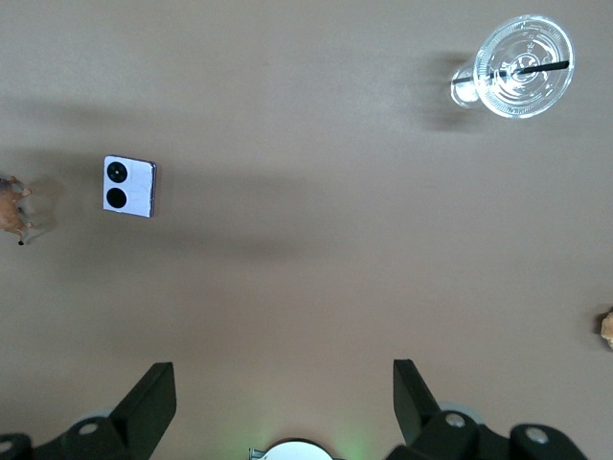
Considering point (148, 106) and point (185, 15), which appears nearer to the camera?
point (185, 15)

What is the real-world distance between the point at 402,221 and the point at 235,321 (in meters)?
0.32

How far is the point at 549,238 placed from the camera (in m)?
0.55

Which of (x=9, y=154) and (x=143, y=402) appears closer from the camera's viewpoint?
(x=143, y=402)

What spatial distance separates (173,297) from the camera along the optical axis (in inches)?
24.32

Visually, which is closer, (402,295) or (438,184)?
(438,184)

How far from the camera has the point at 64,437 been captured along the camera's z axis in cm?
10.1

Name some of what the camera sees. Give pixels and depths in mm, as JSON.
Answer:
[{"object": "phone", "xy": [129, 187], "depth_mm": 558}]

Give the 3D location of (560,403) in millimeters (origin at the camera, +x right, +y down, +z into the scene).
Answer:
(428, 293, 624)

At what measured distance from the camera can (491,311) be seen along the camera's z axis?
0.59 metres

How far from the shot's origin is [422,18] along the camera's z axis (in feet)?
1.60

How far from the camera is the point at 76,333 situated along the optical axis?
64.8 cm

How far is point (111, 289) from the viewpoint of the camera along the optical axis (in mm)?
622

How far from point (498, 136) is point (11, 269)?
0.81m

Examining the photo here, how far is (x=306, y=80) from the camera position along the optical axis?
51.8 centimetres

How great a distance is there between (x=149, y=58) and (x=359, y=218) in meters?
0.38

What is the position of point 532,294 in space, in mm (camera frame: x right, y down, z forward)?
(351, 99, 578)

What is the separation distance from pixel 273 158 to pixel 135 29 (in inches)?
10.30
